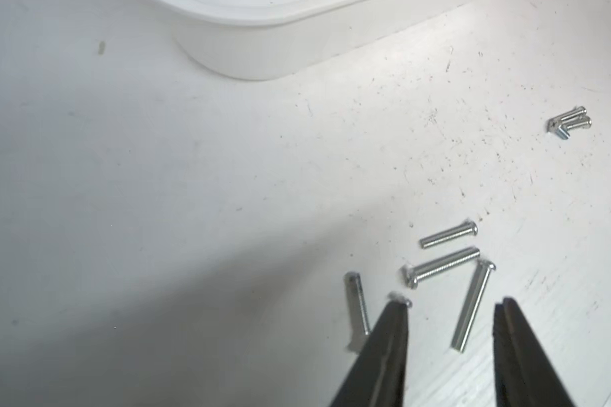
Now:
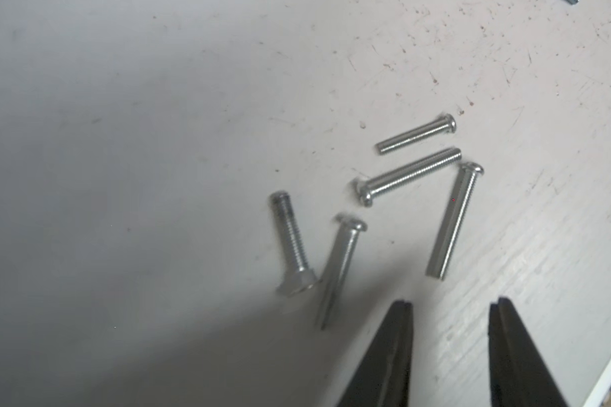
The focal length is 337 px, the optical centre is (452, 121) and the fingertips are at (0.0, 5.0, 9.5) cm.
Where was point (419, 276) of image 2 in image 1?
[445, 347]
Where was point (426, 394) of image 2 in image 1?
out of view
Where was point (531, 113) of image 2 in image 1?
[531, 224]
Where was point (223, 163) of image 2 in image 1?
[316, 247]
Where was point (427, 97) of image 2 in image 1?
[456, 206]
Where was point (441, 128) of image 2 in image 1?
[466, 232]
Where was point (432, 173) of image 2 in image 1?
[458, 266]
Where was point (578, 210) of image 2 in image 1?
[564, 306]
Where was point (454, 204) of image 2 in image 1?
[473, 292]
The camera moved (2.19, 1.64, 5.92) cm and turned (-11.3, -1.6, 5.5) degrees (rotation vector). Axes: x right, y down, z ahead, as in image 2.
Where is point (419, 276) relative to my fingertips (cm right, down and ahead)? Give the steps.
In image 1: (445, 347)
Lens distortion: small
Corrected for the turn = (445, 347) rotated by (11.3, 1.6, -5.5) degrees = (471, 260)
Disparity in x = 471 - 419 = 52 px
Pixels from centre = 471 - 452 = 19 px
Depth = (focal length · move right - pixels from centre · move ahead) / disparity = (337 · 2.19 - 19 · 5.92) / 52 = (738.03 - 112.48) / 52 = 625.55 / 52 = 12.0 cm
Right of the camera ≈ -1.2 cm
Down from the camera ≈ 5.2 cm
Offset = (right, down, depth) - fingertips = (-1.2, 5.2, 12.0) - (0.0, 5.0, 9.5) = (-1.2, 0.2, 2.5) cm
Between the fingers? no
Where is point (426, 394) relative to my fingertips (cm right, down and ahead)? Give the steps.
In image 1: out of view, so can't triangulate
Depth ≈ 11.5 cm
Right of the camera ≈ -0.9 cm
Down from the camera ≈ 8.8 cm
Offset = (right, down, depth) - fingertips = (-0.9, 8.8, 11.5) - (0.0, 5.0, 9.5) = (-0.9, 3.8, 2.0) cm
Between the fingers? no
